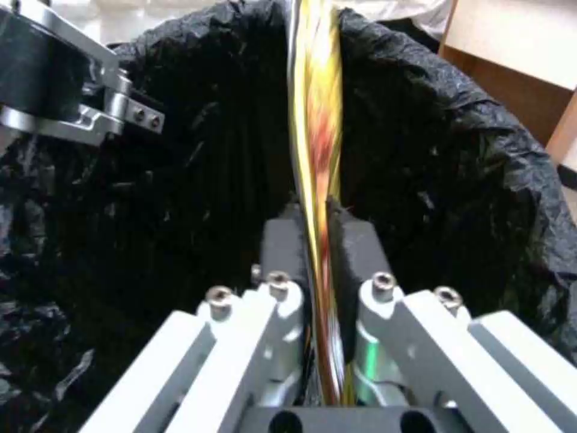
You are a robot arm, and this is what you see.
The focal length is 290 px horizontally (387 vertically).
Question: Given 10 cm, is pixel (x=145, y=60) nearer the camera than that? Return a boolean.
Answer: false

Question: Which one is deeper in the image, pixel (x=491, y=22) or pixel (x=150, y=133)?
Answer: pixel (x=491, y=22)

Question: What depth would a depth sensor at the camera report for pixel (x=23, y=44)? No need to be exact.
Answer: 12 cm

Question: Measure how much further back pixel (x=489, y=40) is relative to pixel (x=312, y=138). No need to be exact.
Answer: 75 cm

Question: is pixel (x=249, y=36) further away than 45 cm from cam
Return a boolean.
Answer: false

